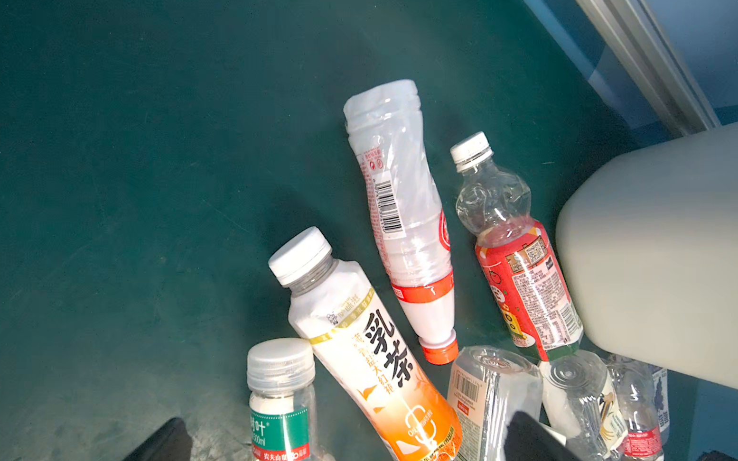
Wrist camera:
Q: Give an estimate of the distance between the red cap seen at 441,353 and the orange-and-white bottle seen at 384,367. No need to be exact.
A: around 8 centimetres
Q: For the log: distance between the spot at 381,451 and the spot at 217,414? No need to be exact.
A: around 14 centimetres
Q: Where along the depth axis is the spot at 68,46, counting from the camera? No need to be exact.
A: around 16 centimetres
